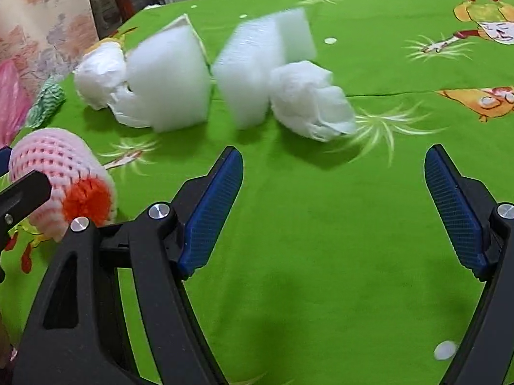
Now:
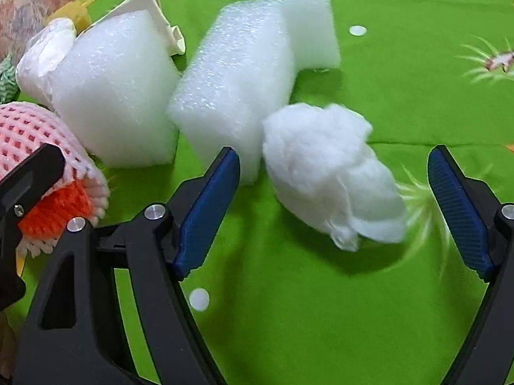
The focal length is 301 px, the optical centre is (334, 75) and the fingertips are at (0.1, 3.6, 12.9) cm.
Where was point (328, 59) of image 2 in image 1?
[309, 54]
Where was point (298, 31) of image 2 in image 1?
[288, 35]
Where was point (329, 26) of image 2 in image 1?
[308, 33]
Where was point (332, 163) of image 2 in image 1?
[305, 81]
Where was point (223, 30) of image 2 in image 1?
[238, 35]
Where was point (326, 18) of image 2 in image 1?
[306, 26]
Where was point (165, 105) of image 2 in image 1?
[204, 81]
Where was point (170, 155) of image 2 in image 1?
[206, 114]
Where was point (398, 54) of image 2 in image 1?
[358, 50]
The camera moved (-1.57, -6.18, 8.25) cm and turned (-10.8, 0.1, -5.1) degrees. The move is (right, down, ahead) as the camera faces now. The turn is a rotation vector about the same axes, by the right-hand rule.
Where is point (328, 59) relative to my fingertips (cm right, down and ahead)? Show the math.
Same point in image 1: (309, 54)
Lens distortion: small
Corrected for the turn = (309, 54) rotated by (10.8, -0.1, 5.1) degrees = (312, -7)
Parallax in y = -7 - 59 = -66 px
Pixels from centre = -7 - 75 = -82 px
Depth = (focal length * move down - pixels from centre * move ahead) / parallax = (301 * (-6.18) - (-82) * 8.25) / (-66) = (-1860.18 - (-676.5)) / (-66) = -1183.68 / (-66) = 17.9 cm
Right of the camera = (x - centre x) * depth / focal length = (328 - 334) * 17.9 / 301 = -0.4 cm
Down from the camera = (y - centre y) * depth / focal length = (59 - 75) * 17.9 / 301 = -1.0 cm
Offset = (right, down, depth) - fingertips = (-0.4, -1.0, 17.9) - (0.1, 3.6, 12.9) = (-0.5, -4.6, 5.0) cm
If I closed now, would that point be between the fingertips? no
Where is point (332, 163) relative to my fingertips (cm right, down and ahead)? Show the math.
Same point in image 1: (305, 81)
Lens distortion: small
Corrected for the turn = (305, 81) rotated by (10.8, -0.1, 5.1) degrees = (306, 21)
Parallax in y = 21 - 163 = -142 px
Pixels from centre = 21 - 75 = -54 px
Depth = (focal length * move down - pixels from centre * move ahead) / parallax = (301 * (-6.18) - (-54) * 8.25) / (-142) = (-1860.18 - (-445.5)) / (-142) = -1414.68 / (-142) = 10.0 cm
Right of the camera = (x - centre x) * depth / focal length = (332 - 334) * 10.0 / 301 = -0.1 cm
Down from the camera = (y - centre y) * depth / focal length = (163 - 75) * 10.0 / 301 = 2.9 cm
Offset = (right, down, depth) - fingertips = (-0.1, 2.9, 10.0) - (0.1, 3.6, 12.9) = (-0.2, -0.7, -2.9) cm
If I closed now, would that point be between the fingertips? maybe
